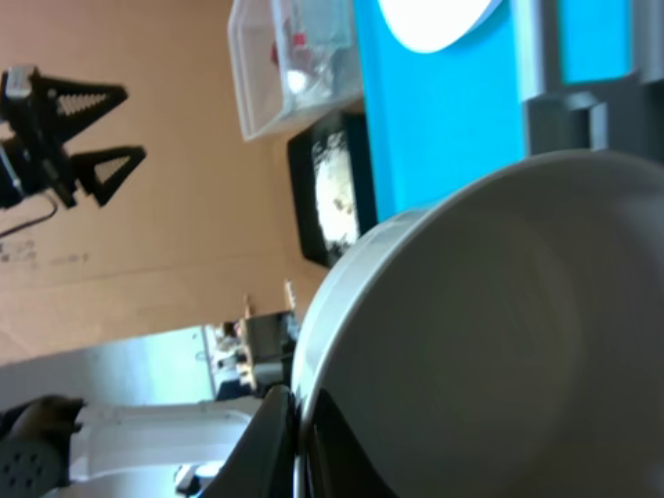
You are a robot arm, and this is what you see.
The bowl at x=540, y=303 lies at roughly 14.7 centimetres from the camera.
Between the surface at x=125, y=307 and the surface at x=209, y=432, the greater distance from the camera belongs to the surface at x=125, y=307.
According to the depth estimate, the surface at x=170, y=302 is 100.6 centimetres from the camera.
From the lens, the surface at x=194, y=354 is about 352.4 centimetres away.
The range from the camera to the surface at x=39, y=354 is 91.5 centimetres.
